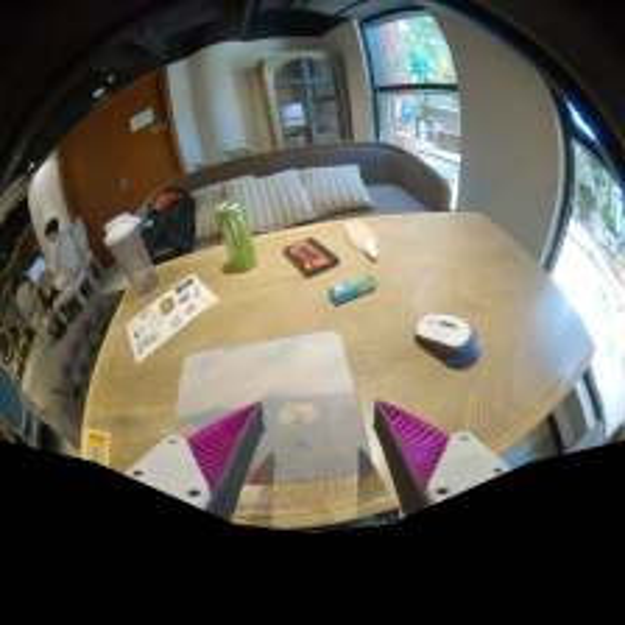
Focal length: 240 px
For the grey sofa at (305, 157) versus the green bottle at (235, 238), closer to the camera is the green bottle.
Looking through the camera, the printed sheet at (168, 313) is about 16.7 inches away.
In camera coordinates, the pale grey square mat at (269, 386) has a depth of 11.7 inches.
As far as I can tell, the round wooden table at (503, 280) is 14.7 inches from the camera.
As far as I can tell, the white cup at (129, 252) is 16.4 inches from the camera.
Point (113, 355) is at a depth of 14.2 inches.
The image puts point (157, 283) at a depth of 19.9 inches.
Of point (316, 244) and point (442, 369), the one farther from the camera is point (316, 244).
